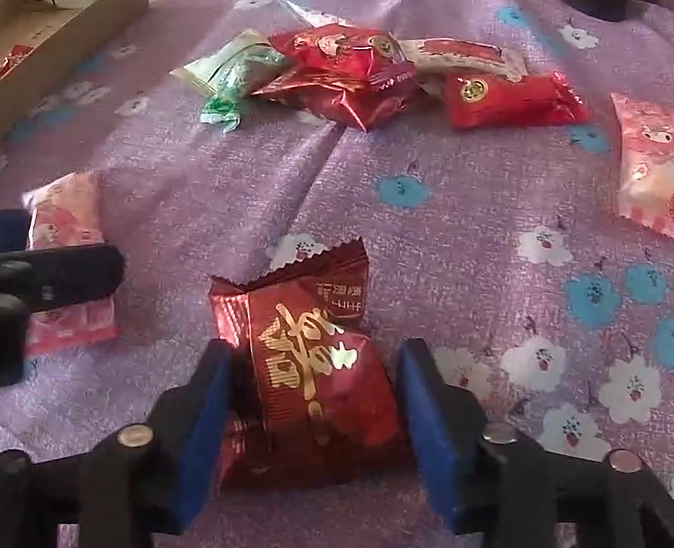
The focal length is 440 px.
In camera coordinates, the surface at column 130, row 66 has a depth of 9.4 inches.
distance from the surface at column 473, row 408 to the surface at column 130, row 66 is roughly 10.7 inches
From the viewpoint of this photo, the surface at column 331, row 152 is 7.1 inches away.
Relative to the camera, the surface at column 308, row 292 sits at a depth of 4.9 inches.
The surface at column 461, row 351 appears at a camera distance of 5.2 inches.
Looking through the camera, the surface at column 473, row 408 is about 3.5 inches away.
